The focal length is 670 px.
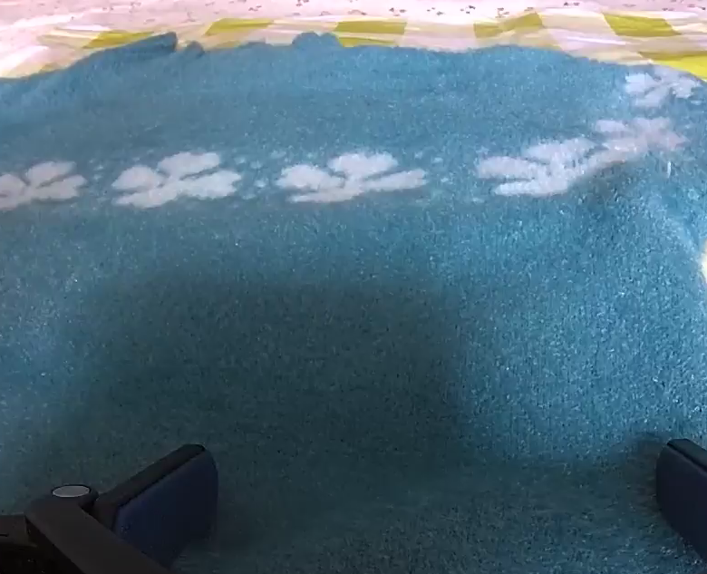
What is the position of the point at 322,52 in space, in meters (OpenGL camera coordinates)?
(-0.019, 0.129, -0.358)

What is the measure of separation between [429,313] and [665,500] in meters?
0.079

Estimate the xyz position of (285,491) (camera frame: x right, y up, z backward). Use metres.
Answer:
(-0.015, -0.042, -0.137)

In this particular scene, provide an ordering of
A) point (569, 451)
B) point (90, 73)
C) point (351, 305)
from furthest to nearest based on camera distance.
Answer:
1. point (90, 73)
2. point (351, 305)
3. point (569, 451)

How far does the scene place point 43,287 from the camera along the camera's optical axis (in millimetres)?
199

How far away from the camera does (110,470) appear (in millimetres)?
143

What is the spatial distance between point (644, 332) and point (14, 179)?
0.823ft

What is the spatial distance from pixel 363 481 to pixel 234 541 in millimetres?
30

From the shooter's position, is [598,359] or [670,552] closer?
[670,552]

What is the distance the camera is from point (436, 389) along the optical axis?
155 mm

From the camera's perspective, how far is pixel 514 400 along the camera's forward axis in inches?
5.85

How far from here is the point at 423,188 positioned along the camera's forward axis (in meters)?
0.223

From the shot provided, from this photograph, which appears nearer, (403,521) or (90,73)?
(403,521)

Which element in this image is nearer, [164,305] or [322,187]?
[164,305]

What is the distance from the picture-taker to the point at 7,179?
264 millimetres

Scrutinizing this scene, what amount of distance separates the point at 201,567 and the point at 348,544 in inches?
1.15

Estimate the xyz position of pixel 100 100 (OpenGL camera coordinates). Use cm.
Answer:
(-13.5, 9.7, -33.1)

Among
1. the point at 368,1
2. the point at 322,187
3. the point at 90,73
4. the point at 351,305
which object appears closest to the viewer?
the point at 351,305

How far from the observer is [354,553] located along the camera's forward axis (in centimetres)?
12.3

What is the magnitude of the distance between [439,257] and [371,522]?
86 mm

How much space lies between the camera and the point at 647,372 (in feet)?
0.480

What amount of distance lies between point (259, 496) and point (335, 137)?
164mm

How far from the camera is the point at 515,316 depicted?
16.9cm
